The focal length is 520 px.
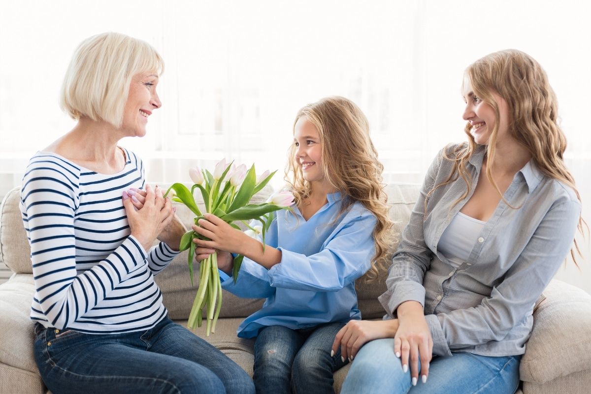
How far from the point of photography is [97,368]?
1.33 metres

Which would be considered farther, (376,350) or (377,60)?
(377,60)

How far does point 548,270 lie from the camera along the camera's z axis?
1465 mm

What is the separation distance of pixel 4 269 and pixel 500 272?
98.4 inches

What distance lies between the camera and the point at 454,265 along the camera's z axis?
5.32 ft

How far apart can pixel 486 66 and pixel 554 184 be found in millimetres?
392

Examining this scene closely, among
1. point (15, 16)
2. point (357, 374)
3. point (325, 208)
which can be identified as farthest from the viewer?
point (15, 16)

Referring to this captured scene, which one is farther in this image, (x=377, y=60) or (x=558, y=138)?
(x=377, y=60)

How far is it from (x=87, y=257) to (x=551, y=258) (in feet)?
4.22

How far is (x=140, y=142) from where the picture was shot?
262 cm

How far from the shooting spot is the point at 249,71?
2.66 metres

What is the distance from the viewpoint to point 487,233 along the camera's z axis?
152cm

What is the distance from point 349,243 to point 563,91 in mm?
1730

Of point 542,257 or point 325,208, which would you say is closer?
point 542,257

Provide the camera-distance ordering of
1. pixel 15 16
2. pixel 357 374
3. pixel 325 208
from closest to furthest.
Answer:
pixel 357 374 → pixel 325 208 → pixel 15 16

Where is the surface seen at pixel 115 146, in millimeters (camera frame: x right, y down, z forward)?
(-539, -152, 1568)

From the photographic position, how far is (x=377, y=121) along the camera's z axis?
271 cm

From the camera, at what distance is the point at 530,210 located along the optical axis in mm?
1509

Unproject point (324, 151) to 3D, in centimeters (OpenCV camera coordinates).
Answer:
(10, -16, 182)

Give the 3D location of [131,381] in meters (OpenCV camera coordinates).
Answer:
(-0.41, 0.46, 1.30)

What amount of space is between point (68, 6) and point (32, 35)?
23cm

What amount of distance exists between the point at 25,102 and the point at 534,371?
8.43 ft

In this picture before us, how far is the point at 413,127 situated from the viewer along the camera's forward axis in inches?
109
